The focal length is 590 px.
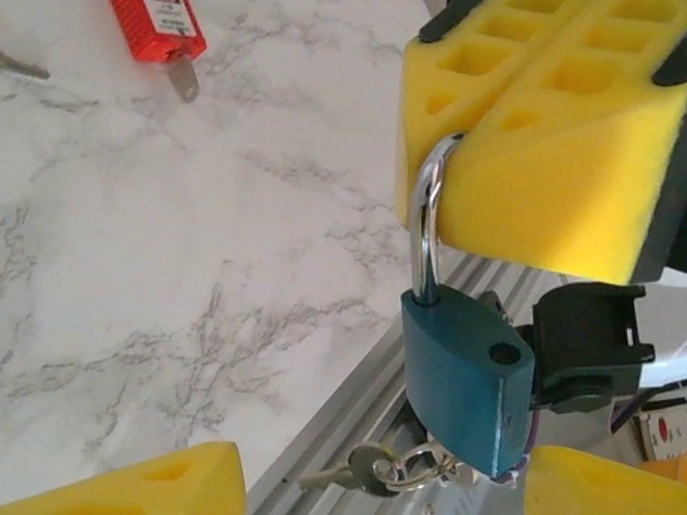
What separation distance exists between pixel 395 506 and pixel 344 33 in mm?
378

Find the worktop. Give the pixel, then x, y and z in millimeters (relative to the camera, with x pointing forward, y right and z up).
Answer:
(100, 267), at (280, -113, -5)

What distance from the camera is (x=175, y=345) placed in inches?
11.70

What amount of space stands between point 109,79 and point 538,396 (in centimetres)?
35.1

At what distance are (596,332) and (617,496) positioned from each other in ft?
1.157

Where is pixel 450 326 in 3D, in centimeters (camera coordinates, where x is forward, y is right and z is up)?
(9.1, 1.7, -1.1)

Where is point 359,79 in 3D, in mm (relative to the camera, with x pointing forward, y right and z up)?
(501, 14, 149)

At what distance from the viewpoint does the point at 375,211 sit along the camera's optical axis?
0.465 meters

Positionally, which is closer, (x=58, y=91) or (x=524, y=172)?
(x=524, y=172)

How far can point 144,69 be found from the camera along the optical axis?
334mm

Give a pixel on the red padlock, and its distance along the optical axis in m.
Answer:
(153, 11), 0.323 m

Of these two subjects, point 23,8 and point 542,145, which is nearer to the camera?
point 542,145

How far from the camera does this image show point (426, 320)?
0.092 metres

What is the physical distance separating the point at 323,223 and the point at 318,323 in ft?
0.243

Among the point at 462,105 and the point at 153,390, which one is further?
the point at 153,390

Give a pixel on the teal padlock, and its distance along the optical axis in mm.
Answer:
(463,391), 88 mm

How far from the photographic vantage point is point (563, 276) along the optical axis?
0.733 m

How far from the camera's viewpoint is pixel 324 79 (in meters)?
0.462

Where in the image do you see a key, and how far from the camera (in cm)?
[338,470], 34.2 cm

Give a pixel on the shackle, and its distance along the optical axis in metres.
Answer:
[426,220], 0.088 metres

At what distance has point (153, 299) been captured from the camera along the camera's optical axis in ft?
0.971

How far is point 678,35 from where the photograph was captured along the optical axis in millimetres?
93
